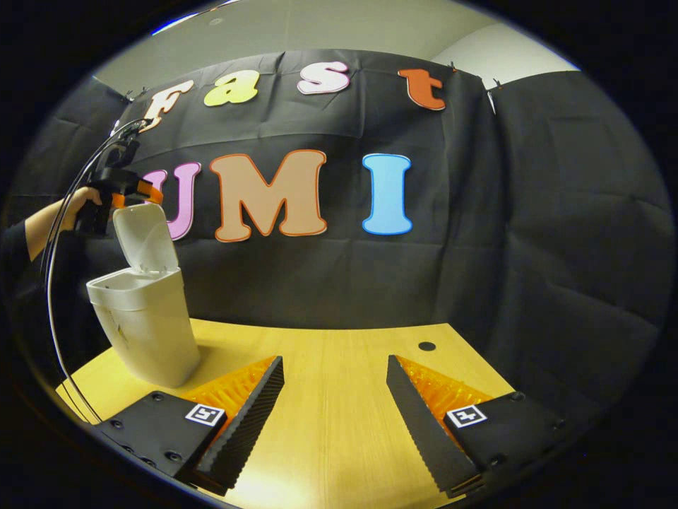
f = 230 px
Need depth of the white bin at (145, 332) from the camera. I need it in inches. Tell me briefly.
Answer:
About 11.6 in from the camera.
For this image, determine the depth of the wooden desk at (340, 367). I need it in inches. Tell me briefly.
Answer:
21.2 in or so.
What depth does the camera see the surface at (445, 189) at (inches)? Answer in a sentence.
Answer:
Its depth is about 29.2 in.
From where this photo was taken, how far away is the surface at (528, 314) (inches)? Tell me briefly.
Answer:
About 26.2 in.
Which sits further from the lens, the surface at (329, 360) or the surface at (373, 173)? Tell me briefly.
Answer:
The surface at (373, 173).
